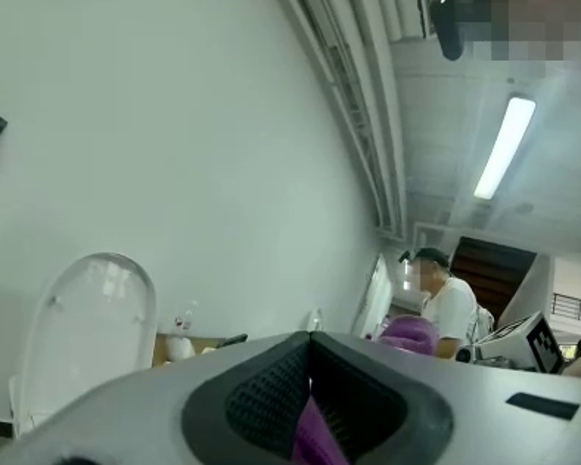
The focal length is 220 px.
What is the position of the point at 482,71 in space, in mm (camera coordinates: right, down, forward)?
(1371, -1164, 1051)

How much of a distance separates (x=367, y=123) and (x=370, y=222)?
1718mm

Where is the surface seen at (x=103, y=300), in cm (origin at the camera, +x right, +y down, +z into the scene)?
(-52.0, 19.0, 51.5)

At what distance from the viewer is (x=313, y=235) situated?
73.53 inches

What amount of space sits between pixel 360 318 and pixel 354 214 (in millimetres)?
2457

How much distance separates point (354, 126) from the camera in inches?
69.51

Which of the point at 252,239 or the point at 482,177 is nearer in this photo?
the point at 252,239

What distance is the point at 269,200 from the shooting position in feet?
4.371

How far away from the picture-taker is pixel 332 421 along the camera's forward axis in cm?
8.2

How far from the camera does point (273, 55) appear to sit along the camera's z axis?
1.049 m

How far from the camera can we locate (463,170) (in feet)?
6.366

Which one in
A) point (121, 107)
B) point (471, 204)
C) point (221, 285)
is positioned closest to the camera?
point (121, 107)

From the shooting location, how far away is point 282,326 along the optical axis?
1769 millimetres

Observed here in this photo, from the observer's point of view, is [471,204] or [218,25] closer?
[218,25]

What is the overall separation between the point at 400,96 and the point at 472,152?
2.973 ft

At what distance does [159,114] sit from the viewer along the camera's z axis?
718 millimetres

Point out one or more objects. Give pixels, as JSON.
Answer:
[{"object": "lid", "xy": [84, 328]}]

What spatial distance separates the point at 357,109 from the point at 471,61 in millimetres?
980
